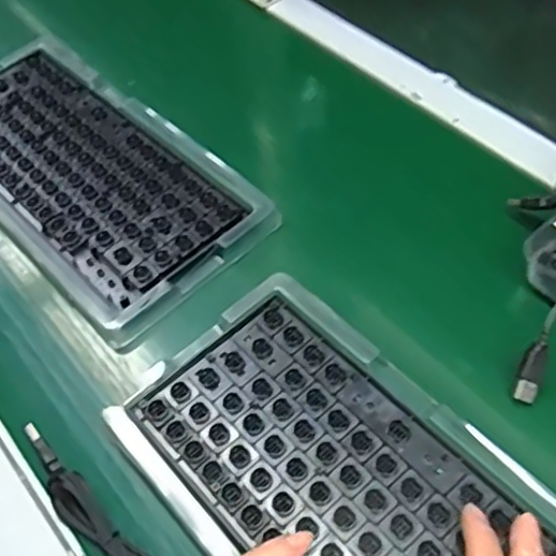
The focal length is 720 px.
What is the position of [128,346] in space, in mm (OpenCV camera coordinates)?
(-104, 47, 491)

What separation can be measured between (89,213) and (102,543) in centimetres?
25.6

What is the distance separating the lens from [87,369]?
47.8 centimetres

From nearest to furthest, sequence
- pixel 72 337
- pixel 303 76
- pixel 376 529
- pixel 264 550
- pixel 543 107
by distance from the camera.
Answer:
pixel 264 550
pixel 376 529
pixel 72 337
pixel 543 107
pixel 303 76

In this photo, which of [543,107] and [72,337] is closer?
[72,337]

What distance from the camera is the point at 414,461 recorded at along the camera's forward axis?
40.6 centimetres

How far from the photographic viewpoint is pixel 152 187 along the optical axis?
55.8 centimetres

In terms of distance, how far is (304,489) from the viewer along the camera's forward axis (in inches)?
15.77

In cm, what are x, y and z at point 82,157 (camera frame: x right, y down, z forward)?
(-16.1, -9.9, 58.3)

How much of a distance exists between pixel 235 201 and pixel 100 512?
0.245 meters

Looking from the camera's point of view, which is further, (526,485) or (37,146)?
(37,146)

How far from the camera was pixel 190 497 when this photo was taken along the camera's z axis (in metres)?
0.405

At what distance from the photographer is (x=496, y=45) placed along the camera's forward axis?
0.626 metres

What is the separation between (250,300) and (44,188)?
208 mm

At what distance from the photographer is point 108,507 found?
16.05 inches

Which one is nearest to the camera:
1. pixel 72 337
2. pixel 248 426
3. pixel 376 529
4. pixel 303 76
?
pixel 376 529

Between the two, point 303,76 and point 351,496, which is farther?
point 303,76

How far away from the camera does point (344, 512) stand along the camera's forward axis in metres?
0.392

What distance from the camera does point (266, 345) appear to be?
459 mm

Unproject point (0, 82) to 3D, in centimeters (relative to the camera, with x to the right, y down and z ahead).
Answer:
(-25.5, -18.0, 65.2)

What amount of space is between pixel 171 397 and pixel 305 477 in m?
0.098

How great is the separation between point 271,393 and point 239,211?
0.155 metres

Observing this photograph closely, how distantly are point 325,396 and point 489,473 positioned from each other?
4.00 inches
